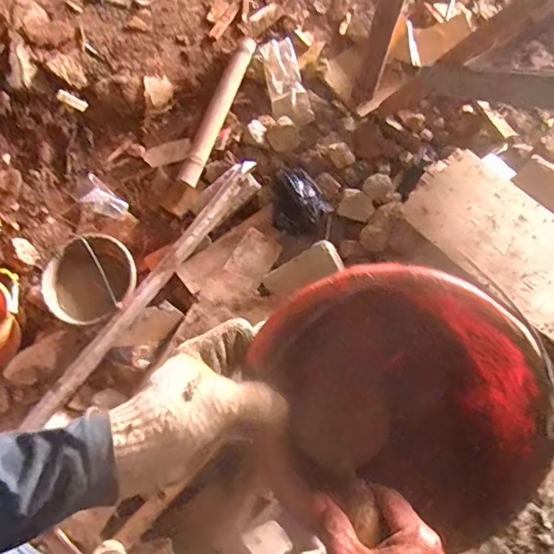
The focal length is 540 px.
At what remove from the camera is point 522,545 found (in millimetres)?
1012

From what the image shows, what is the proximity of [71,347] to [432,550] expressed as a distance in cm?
132.7

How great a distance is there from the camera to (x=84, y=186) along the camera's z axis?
1.695m

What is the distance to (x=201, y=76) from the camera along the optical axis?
1.755 m

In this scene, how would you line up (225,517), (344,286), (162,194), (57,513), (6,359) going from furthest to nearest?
(162,194), (6,359), (225,517), (344,286), (57,513)

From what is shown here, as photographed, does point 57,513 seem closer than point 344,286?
Yes

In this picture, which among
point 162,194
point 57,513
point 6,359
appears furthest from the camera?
point 162,194

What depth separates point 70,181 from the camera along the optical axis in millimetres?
1692

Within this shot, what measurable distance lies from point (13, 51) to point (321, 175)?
104.9 centimetres

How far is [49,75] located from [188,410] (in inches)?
65.83

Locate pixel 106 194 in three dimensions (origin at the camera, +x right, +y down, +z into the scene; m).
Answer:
(-0.522, -0.251, 1.638)

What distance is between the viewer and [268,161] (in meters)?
1.684

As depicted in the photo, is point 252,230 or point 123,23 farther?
point 123,23

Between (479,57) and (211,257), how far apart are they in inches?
34.31

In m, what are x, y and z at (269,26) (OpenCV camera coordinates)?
(-0.026, -0.839, 1.789)

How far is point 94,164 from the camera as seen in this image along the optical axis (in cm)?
168.4

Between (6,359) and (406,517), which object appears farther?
(6,359)

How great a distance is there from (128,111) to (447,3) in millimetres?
1128

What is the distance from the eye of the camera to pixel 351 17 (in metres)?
1.811

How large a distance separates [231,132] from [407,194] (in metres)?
0.587

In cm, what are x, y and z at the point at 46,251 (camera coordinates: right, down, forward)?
(-68.0, -7.5, 158.2)

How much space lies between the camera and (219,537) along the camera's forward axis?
1.272 m

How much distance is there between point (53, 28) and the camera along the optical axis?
1.693 m
